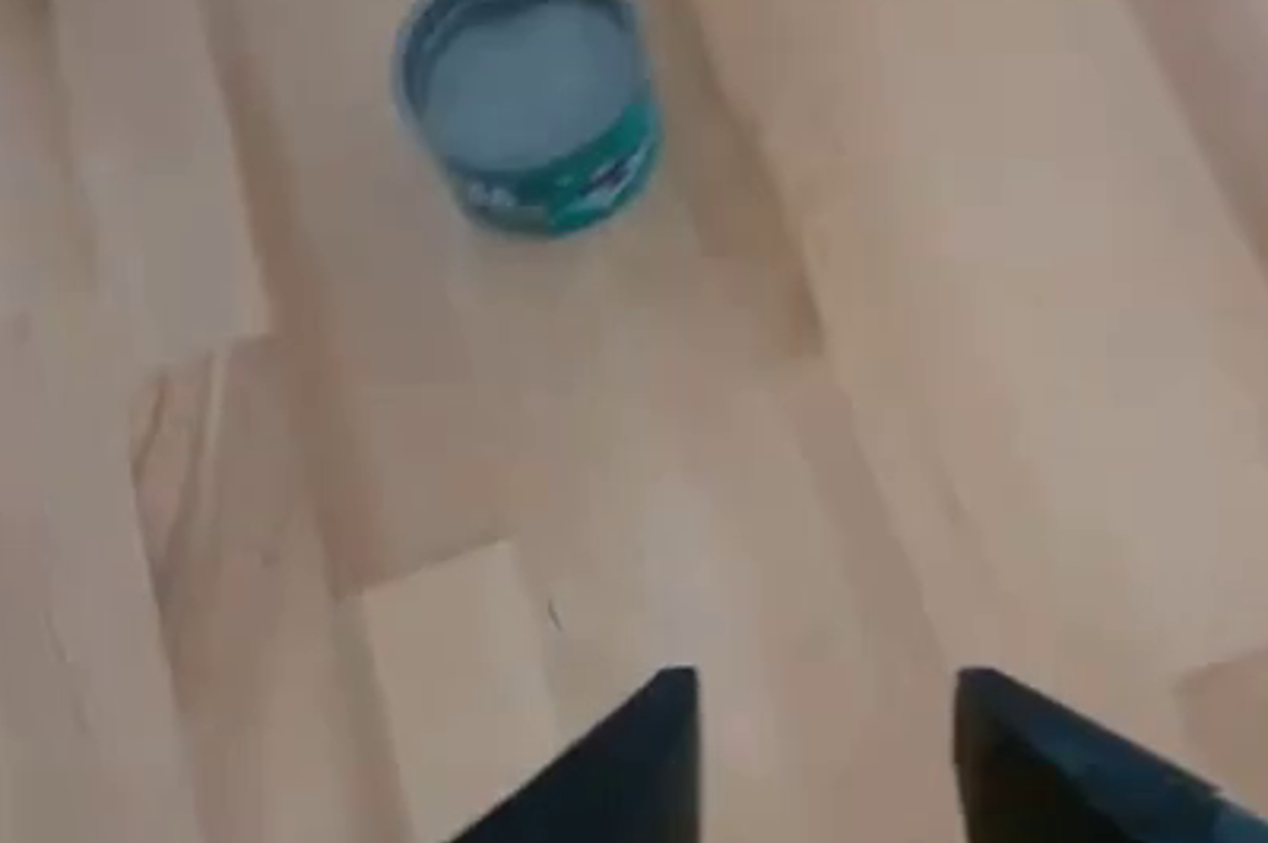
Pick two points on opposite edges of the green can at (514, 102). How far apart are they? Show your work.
Actual size: about 6.1 cm
Edges: (412, 128), (649, 69)
Size in the image = sqrt((649 - 412)^2 + (128 - 69)^2) = 244 px
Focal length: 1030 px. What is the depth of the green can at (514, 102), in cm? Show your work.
Depth = focal length * actual size / size in the image = 1030 * 6.1 / 244 = 25.8 cm
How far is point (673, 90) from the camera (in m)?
0.285
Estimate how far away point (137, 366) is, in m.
0.279
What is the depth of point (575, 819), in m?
0.071
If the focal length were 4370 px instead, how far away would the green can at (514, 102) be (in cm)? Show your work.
Depth = focal length * actual size / size in the image = 4370 * 6.1 / 244 = 109.2 cm
